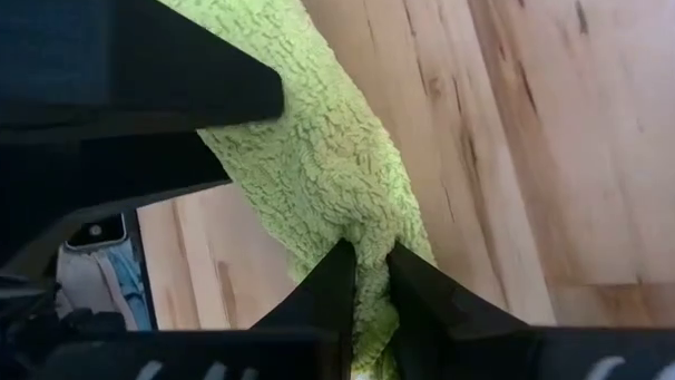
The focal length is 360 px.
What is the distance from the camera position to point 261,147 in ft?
0.32

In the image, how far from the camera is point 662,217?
61 millimetres

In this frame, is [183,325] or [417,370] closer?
[417,370]

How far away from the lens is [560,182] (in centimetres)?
7.1

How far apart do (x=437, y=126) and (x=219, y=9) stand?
0.203 ft

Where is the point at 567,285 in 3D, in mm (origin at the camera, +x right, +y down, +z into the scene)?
(46, 19, 72)

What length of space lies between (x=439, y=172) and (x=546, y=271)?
31 mm

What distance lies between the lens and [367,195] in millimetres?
93

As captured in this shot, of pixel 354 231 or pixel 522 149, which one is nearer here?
pixel 522 149

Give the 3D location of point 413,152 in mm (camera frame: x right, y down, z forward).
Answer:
(19, -10, 93)

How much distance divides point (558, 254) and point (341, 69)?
0.220 feet

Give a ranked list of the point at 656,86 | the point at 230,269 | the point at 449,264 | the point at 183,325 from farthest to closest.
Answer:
the point at 183,325 → the point at 230,269 → the point at 449,264 → the point at 656,86

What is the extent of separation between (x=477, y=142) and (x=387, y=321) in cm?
4.8

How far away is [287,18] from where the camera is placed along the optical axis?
0.304 ft

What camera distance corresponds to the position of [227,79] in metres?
0.08

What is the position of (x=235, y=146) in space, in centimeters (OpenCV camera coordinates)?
(-2.8, -1.2, 9.8)

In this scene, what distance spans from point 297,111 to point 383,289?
50 mm

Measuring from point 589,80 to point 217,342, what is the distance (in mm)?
74

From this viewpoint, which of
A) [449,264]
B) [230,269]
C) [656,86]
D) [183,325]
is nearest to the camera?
[656,86]

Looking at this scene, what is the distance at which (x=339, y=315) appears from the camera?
6.2cm

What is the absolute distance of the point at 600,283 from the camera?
0.224ft

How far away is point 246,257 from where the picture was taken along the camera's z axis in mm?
159

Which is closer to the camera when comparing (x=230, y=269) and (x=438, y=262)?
(x=438, y=262)
